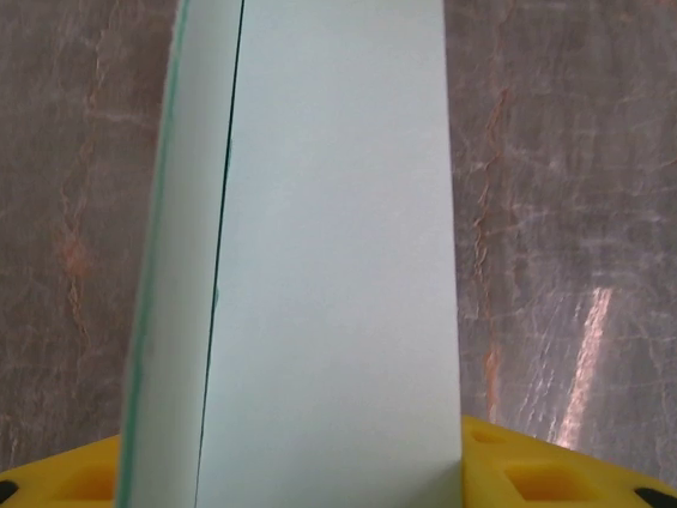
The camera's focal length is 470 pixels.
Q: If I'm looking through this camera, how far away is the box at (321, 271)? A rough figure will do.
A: around 7 cm
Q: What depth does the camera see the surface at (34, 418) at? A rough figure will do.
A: around 17 cm
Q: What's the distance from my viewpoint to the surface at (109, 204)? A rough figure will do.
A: around 19 cm
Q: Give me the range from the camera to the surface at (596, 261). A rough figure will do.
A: around 19 cm
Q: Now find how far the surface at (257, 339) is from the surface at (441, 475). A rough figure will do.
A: around 3 cm
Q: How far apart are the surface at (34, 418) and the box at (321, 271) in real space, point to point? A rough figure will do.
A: around 16 cm
